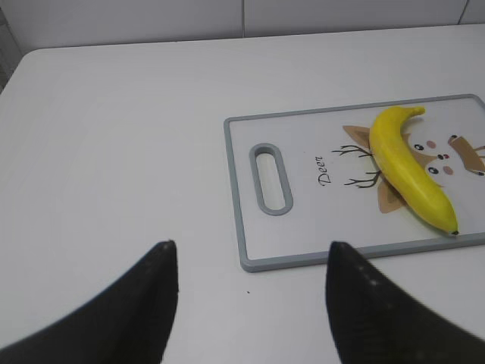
> What's the camera's distance to the banana? Say it as you would aloud.
Fifteen inches.
> left or right to line up w/ the banana?
Right.
